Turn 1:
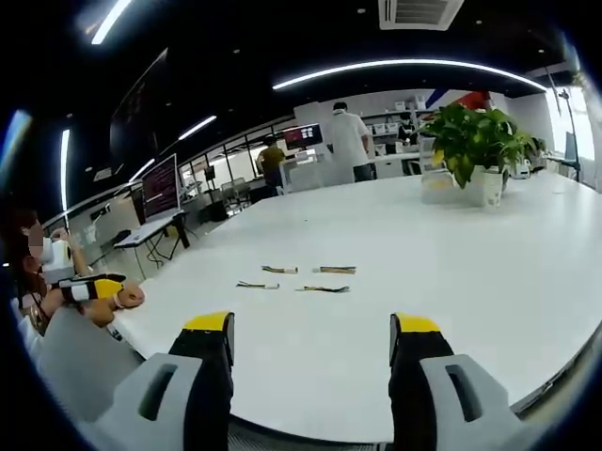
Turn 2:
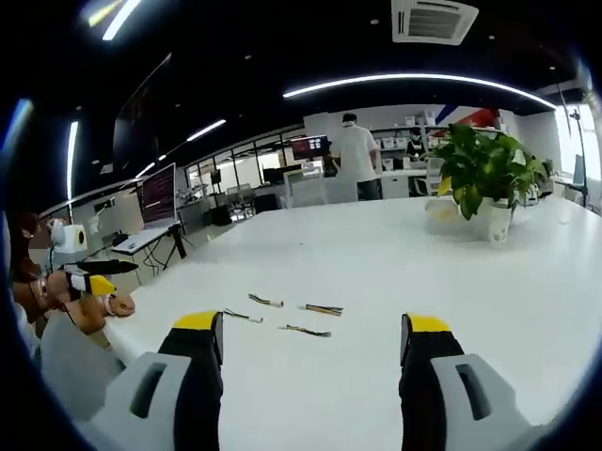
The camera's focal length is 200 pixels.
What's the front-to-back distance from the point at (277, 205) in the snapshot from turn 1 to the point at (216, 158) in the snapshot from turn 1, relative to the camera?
About 4568 mm.

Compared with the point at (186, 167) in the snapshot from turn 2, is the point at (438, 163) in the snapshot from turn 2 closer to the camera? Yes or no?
Yes.

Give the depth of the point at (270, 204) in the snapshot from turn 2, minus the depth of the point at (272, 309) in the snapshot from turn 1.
4486 mm.

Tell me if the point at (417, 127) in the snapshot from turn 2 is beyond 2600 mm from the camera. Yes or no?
Yes.

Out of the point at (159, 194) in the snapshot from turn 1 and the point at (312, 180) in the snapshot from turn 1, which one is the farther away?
The point at (312, 180) in the snapshot from turn 1.

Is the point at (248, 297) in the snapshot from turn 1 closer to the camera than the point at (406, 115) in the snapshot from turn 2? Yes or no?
Yes.

